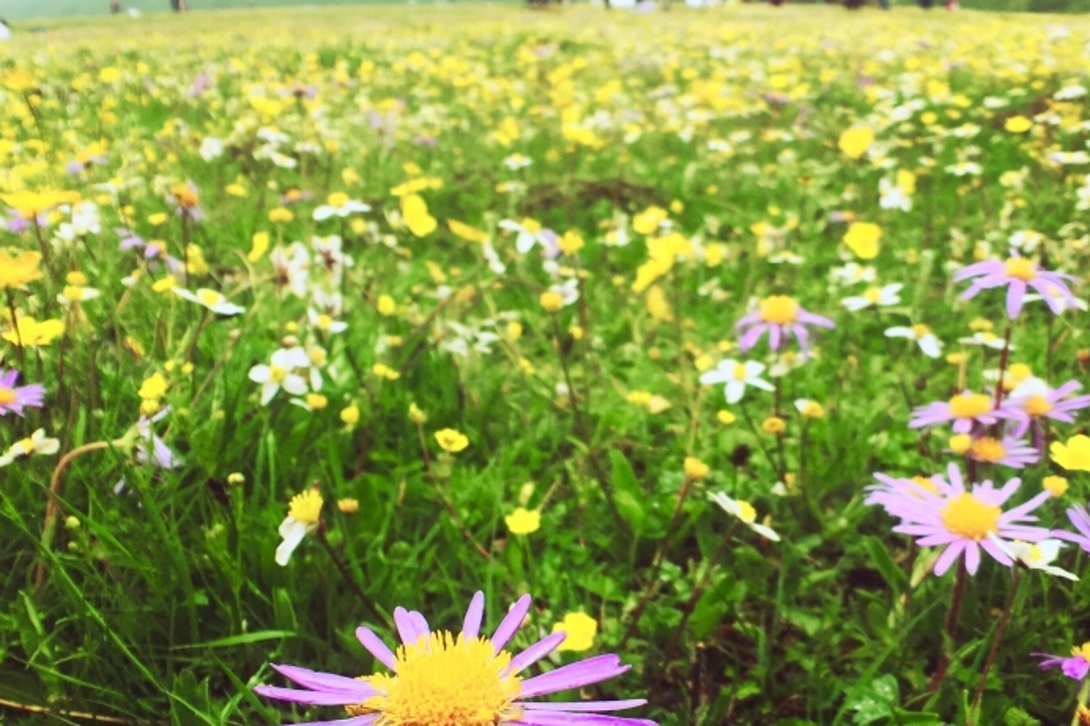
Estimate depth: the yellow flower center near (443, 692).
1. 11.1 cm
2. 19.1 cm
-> 1.
